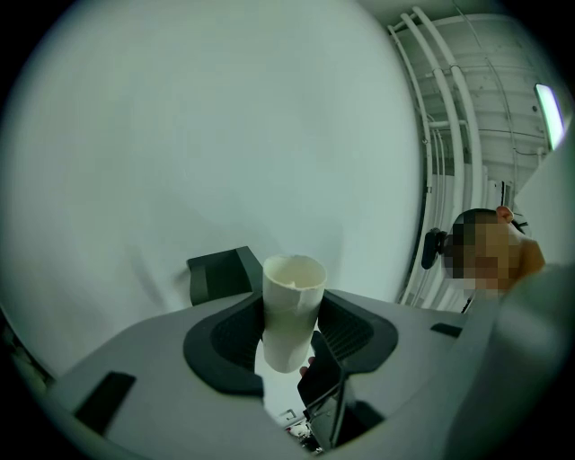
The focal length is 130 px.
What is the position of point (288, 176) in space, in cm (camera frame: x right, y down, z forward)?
(0.3, -9.2, 22.8)

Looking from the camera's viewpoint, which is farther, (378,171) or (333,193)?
(378,171)

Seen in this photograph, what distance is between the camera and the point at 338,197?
30.3 centimetres

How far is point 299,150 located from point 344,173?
13.7 centimetres

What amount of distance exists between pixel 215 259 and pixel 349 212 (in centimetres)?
32.2

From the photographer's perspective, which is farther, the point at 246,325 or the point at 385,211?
the point at 385,211

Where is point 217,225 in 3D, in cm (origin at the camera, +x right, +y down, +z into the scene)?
(-10.2, -0.5, 18.6)

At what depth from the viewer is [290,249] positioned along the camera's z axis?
0.863 feet

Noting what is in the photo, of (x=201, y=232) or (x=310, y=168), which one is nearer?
(x=201, y=232)

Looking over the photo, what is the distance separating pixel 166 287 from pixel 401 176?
2.929 ft

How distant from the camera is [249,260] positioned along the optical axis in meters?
0.18

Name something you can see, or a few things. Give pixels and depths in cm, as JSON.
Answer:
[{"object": "old tube", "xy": [292, 305], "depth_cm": 7.1}]

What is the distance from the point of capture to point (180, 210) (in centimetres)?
15.5

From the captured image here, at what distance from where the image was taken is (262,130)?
0.611 feet

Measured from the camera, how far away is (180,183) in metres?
0.15

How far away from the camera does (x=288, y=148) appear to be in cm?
21.6

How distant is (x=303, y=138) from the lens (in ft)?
0.74

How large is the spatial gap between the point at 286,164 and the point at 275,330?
228mm
